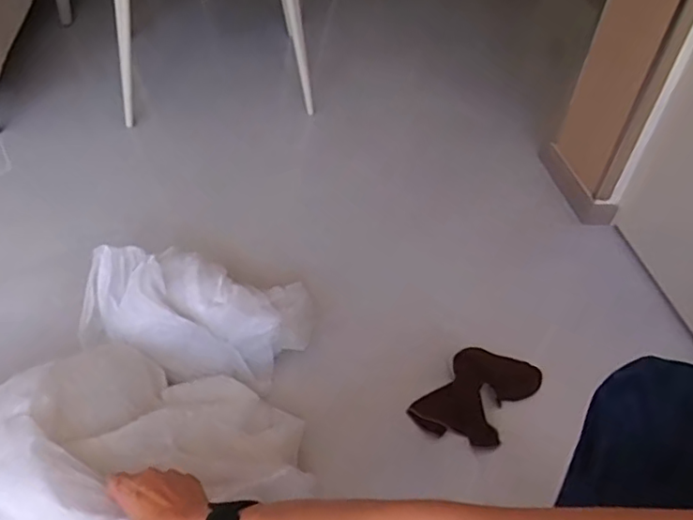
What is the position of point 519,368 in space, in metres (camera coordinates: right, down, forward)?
(0.304, 0.191, 1.046)

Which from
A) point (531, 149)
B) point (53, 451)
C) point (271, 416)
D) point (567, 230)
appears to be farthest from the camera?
point (531, 149)

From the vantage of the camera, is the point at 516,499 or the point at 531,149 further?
the point at 531,149

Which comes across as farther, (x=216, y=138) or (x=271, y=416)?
(x=216, y=138)

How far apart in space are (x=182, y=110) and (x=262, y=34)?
1.129ft

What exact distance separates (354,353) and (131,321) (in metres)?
0.361

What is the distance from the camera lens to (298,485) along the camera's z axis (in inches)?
30.70

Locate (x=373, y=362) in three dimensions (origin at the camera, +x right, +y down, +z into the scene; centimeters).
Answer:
(4.6, 17.3, 100.3)

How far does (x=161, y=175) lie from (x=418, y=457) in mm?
1273

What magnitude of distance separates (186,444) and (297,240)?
1.049 m

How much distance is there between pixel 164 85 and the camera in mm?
1851

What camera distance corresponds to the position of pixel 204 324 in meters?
0.912

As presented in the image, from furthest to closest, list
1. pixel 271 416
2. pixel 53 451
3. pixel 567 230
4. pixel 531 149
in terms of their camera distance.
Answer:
pixel 531 149 > pixel 567 230 > pixel 271 416 > pixel 53 451

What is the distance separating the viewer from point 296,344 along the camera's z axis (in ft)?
3.220

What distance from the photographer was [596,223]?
4.470 ft

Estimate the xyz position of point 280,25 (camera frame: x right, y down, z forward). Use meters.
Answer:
(-0.203, -0.721, 1.831)

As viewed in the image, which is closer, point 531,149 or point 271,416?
point 271,416

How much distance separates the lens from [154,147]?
1.846 m

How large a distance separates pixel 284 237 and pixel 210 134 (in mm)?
417

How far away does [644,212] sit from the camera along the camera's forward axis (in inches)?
51.91

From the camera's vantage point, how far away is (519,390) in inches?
39.70

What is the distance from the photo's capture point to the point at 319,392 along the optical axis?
974mm

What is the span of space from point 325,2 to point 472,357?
5.162 ft
